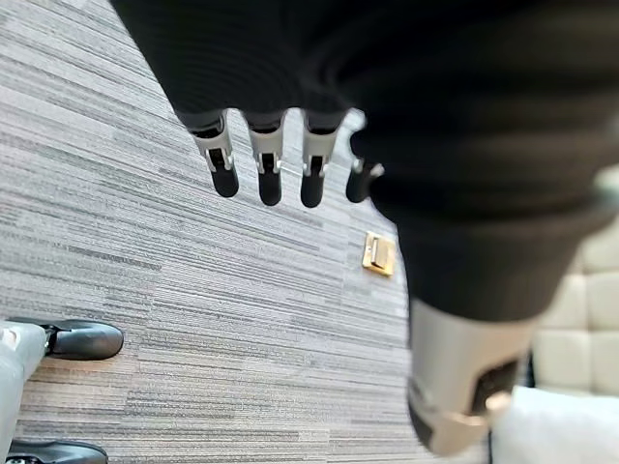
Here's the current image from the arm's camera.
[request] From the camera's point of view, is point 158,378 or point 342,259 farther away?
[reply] point 342,259
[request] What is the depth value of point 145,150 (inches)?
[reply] ~24.2 inches
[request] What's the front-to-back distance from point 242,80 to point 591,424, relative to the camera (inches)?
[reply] ~30.7 inches
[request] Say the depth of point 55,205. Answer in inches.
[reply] ~21.1 inches
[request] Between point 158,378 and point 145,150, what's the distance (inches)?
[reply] ~17.6 inches
